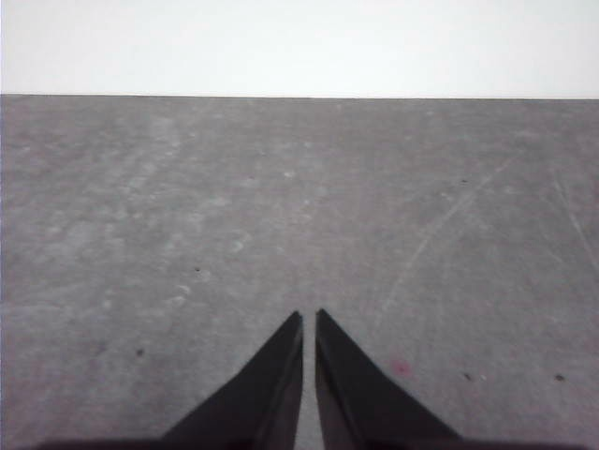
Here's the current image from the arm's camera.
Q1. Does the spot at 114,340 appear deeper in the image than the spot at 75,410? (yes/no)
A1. yes

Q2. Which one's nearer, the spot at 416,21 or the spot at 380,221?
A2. the spot at 380,221

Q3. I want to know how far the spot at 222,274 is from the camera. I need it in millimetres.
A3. 321mm

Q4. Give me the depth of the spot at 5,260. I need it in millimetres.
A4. 334mm

